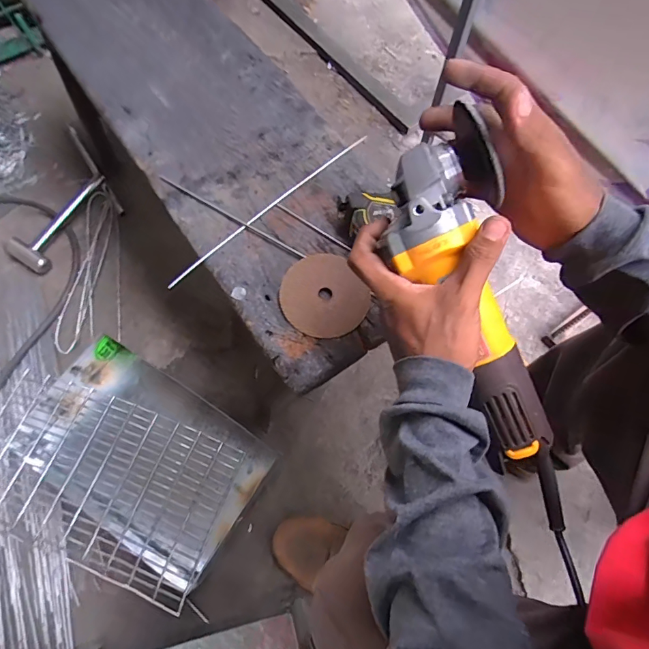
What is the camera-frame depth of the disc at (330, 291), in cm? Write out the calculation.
Opposite edges: (278, 296), (371, 296)
Physical size across the view ≈ 10.5 cm
Size in the image = 371 - 278 = 93 px
Focal length ≈ 400 px
Depth = focal length * physical size / size in the image = 400 * 10.5 / 93 = 45.2 cm
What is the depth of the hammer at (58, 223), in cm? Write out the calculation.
Opposite edges: (5, 251), (104, 178)
Physical size across the view ≈ 28.2 cm
Size in the image = sqrt((104 - 5)^2 + (251 - 178)^2) = 123 px
Depth = focal length * physical size / size in the image = 400 * 28.2 / 123 = 91.7 cm
